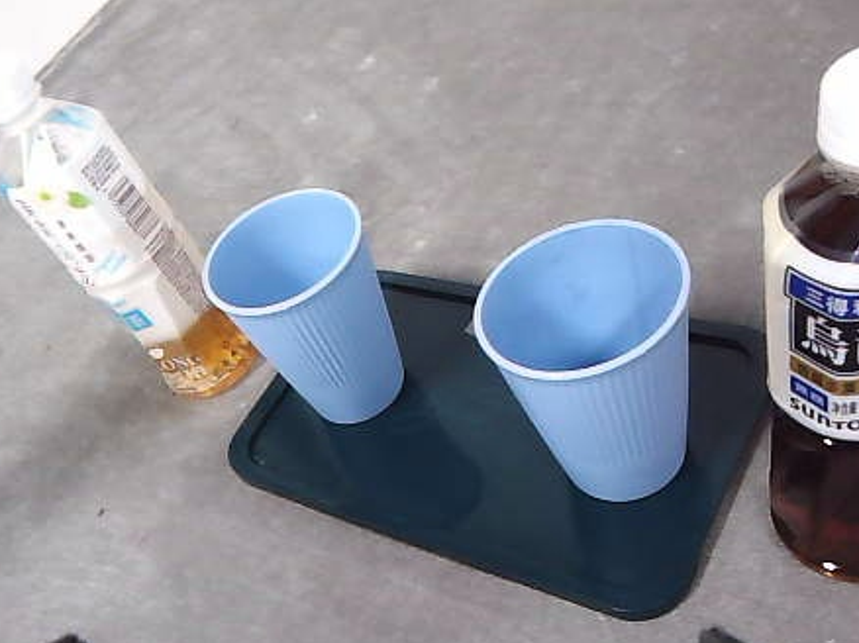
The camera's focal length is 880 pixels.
<question>teleop here, will the cup at column 579, row 318 fit between the pads at 33 mm open? Answer yes or no.</question>
<answer>No</answer>
<question>Quick question, how long is the cup at column 579, row 318?</question>
<answer>~116 mm</answer>
<question>What is the true 3D distance from the cup at column 579, row 318 to the tray at column 452, row 475?</question>
<answer>~103 mm</answer>
